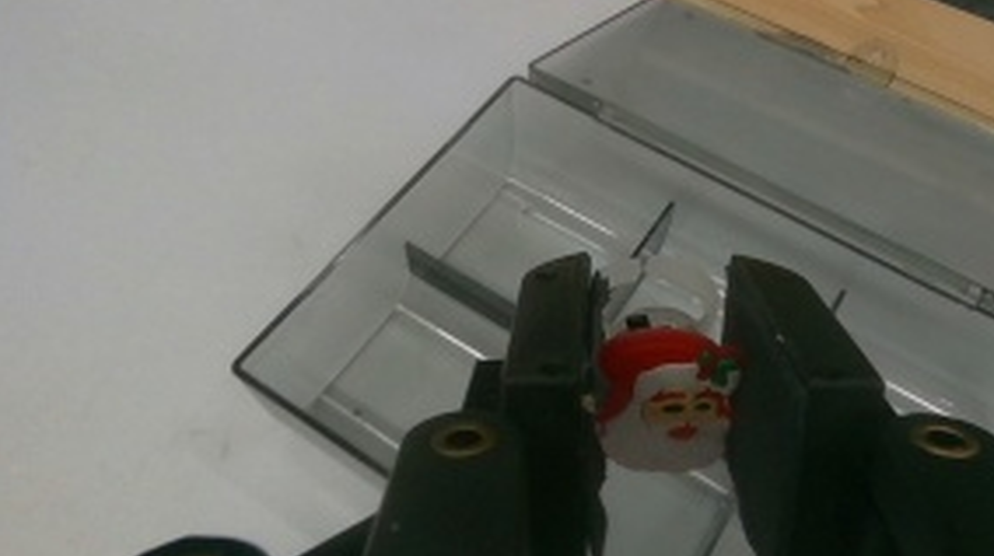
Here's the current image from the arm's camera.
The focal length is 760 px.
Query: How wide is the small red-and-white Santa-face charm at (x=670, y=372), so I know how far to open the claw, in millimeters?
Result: 15 millimeters
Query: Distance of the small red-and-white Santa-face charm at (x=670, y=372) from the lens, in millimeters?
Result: 88 millimeters from the camera.
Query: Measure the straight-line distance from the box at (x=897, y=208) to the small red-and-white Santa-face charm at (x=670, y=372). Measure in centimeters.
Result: It's about 22 centimeters.
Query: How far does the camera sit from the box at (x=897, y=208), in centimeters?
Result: I'd say 28 centimeters.
